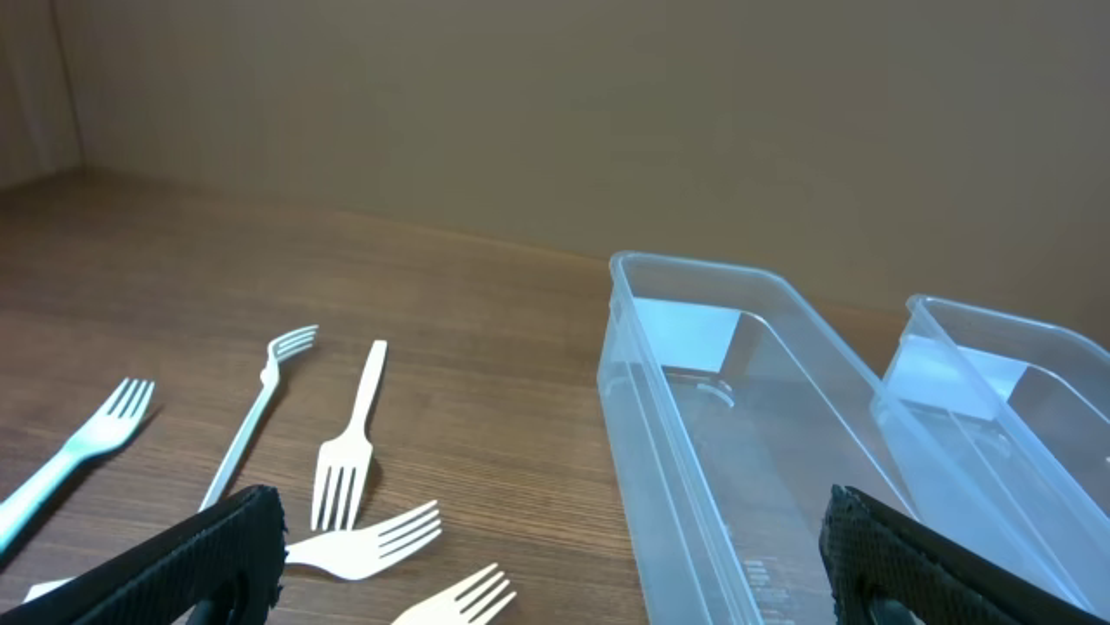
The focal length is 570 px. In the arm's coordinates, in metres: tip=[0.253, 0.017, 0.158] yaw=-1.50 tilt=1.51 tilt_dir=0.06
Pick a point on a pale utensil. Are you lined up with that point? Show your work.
Pale utensil: at (344, 452)
Spot straight below the gripper: below the picture
Offset right in the picture ≈ -0.092 m
Offset up in the picture ≈ 0.171 m
Picture right, in the arm's axes = (cos(yaw), sin(yaw)) = (cos(-1.50), sin(-1.50)) = (0.071, -0.997)
Picture up, in the arm's axes = (-sin(yaw), cos(yaw)) = (0.997, 0.071)
Move = offset right · picture right + offset up · picture up = -0.092 · (0.071, -0.997) + 0.171 · (0.997, 0.071) = (0.164, 0.104) m
Target = tip + move = (0.253, 0.017) + (0.164, 0.104) = (0.417, 0.121) m
Distance to move = √(0.164² + 0.104²) = 0.194 m
Lined up (within 0.02 m)? 0.194 ≥ 0.02, so no
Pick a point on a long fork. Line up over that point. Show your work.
Long fork: at (110, 427)
Spot straight below the gripper: below the picture
Offset right in the picture ≈ -0.220 m
Offset up in the picture ≈ 0.168 m
Picture right, in the arm's axes = (cos(yaw), sin(yaw)) = (cos(-1.50), sin(-1.50)) = (0.071, -0.997)
Picture up, in the arm's axes = (-sin(yaw), cos(yaw)) = (0.997, 0.071)
Move = offset right · picture right + offset up · picture up = -0.220 · (0.071, -0.997) + 0.168 · (0.997, 0.071) = (0.152, 0.231) m
Target = tip + move = (0.253, 0.017) + (0.152, 0.231) = (0.405, 0.248) m
Distance to move = √(0.152² + 0.231²) = 0.277 m
Lined up before the move (within 0.02 m)? 0.277 ≥ 0.02, so no
